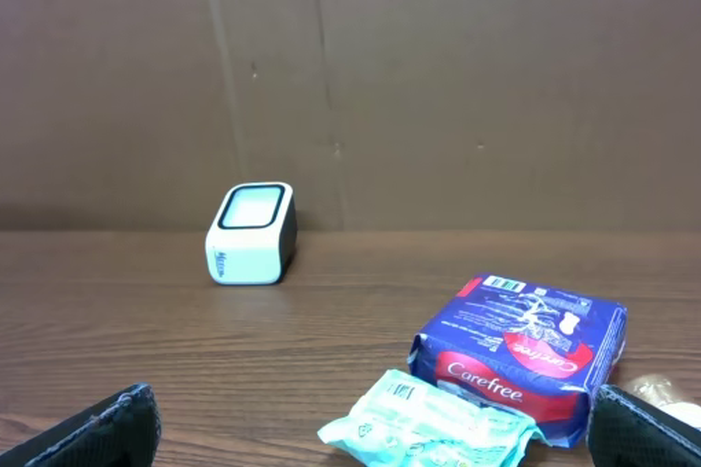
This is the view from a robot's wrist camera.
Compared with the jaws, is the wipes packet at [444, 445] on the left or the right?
Right!
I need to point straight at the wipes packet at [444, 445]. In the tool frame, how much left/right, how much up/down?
4.4 centimetres right, then 15.2 centimetres down.
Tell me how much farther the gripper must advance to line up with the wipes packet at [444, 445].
12.4 centimetres forward.
